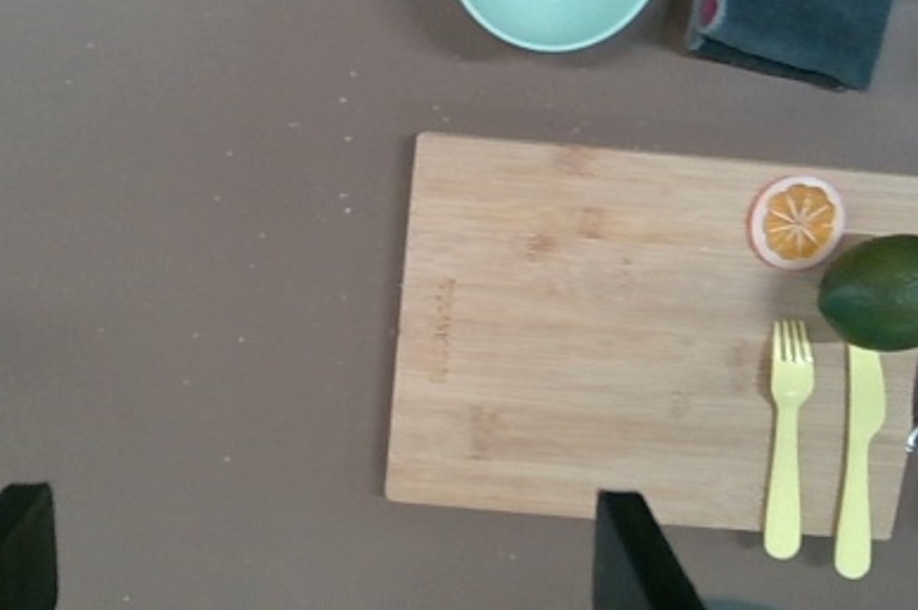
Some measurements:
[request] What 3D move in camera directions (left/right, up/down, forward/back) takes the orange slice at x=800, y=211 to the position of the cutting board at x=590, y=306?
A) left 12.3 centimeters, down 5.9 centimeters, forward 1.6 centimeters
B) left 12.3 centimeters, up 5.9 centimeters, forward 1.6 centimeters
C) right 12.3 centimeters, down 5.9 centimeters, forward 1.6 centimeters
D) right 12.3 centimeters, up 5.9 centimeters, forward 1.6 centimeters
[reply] A
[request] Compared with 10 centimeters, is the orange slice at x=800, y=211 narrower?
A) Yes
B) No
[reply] A
